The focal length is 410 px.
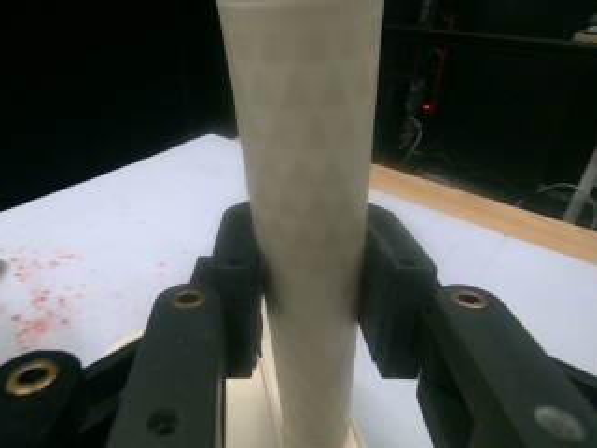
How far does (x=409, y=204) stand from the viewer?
420 millimetres

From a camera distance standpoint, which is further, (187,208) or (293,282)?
(187,208)

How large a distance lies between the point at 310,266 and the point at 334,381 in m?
0.04

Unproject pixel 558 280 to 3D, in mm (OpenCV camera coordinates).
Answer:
(201, 44, 326)

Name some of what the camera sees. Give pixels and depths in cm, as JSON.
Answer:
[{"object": "pale cream cylindrical handle", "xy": [306, 185], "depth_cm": 7.1}]

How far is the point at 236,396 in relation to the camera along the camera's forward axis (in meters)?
0.23

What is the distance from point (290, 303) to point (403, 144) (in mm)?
1873

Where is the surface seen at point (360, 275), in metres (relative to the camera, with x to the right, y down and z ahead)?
(0.013, 0.011, 0.090)

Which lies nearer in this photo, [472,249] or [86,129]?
[472,249]

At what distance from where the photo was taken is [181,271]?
12.60 inches

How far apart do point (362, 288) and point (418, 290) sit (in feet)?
0.05

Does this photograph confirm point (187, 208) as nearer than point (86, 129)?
Yes

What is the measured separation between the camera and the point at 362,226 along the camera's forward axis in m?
0.08

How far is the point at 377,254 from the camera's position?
0.08 meters

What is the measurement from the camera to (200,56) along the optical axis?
1303mm

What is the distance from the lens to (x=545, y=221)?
43.2 cm

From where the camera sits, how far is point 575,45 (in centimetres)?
85.8

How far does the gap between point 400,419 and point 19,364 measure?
8.27 inches
